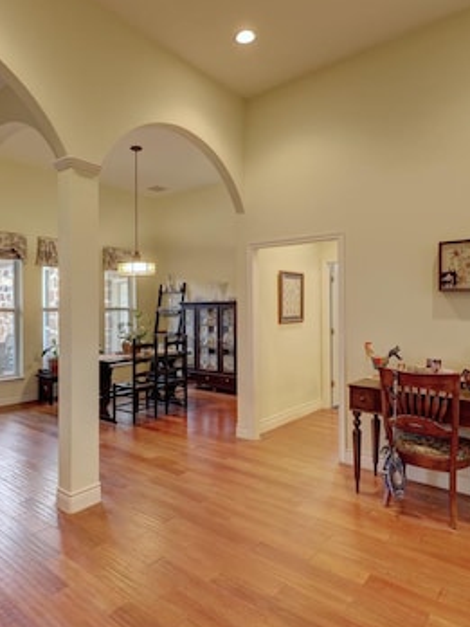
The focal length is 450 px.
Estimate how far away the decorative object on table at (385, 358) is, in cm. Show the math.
Endpoints: (364, 355), (402, 355)
Physical size ≈ 29.1 cm
Size in the image = 402 - 364 = 38 px
Depth = focal length × physical size / size in the image = 450 × 29.1 / 38 = 344.6 cm
